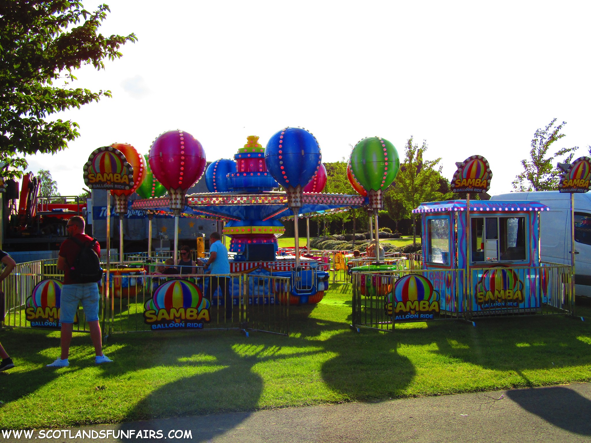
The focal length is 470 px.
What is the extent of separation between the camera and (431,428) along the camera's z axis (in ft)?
14.5

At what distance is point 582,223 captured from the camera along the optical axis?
37.4 ft

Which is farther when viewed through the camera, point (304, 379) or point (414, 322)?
point (414, 322)

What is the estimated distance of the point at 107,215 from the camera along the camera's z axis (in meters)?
8.12

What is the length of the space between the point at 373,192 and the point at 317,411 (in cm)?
741

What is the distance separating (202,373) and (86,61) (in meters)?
8.48

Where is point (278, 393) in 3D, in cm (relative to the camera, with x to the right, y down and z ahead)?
(-20, 195, 528)

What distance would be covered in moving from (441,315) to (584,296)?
187 inches

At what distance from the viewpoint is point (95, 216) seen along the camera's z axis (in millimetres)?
19312

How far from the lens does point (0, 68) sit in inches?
379

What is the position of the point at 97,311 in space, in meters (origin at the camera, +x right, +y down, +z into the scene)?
(-2.76, 1.25, 6.52)

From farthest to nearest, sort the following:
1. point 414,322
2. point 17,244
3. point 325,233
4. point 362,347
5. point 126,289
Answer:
1. point 325,233
2. point 17,244
3. point 126,289
4. point 414,322
5. point 362,347

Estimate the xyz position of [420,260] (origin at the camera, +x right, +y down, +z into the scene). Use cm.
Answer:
(369, 116, 1377)

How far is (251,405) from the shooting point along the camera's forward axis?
4926 millimetres

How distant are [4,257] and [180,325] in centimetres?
287

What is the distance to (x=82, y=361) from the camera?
6.57 metres

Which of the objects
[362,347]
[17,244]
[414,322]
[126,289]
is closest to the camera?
[362,347]

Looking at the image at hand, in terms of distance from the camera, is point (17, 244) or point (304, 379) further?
point (17, 244)

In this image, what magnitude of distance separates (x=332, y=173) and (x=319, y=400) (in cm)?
2334

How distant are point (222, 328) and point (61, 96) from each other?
740cm

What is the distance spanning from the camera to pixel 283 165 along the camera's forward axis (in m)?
9.73

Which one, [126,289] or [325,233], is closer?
[126,289]

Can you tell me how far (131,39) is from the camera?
37.0 feet
